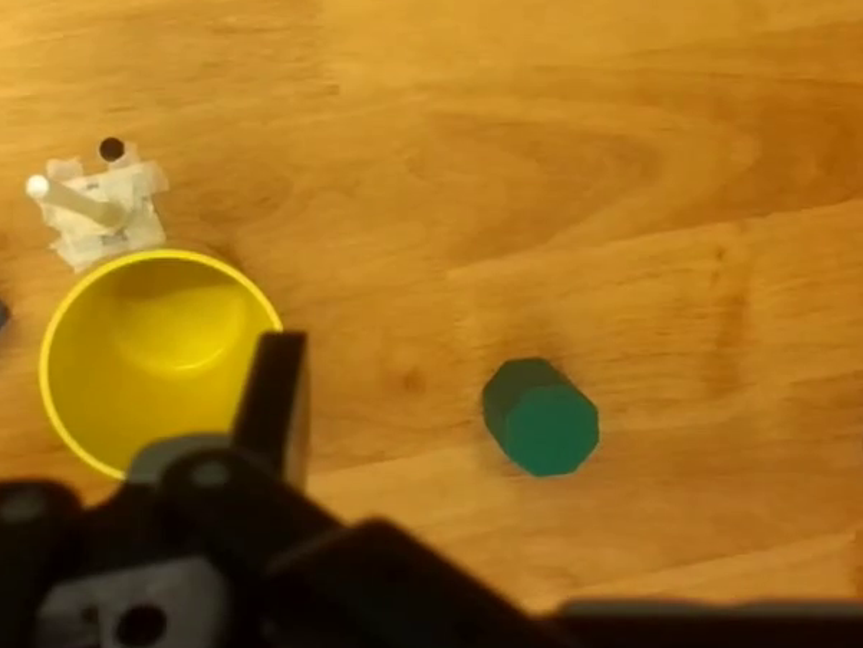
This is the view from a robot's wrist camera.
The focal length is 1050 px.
Which should a helper touch first if told to work through the objects from left to right in this photo, the dark green many-sided block at (540, 415) or the yellow cup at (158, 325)? Return JSON. Answer: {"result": "the yellow cup"}
Picture this frame reflected across its horizontal center line. On which side of the dark green many-sided block at (540, 415), left or right, does the yellow cup land? Return JSON. Answer: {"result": "left"}
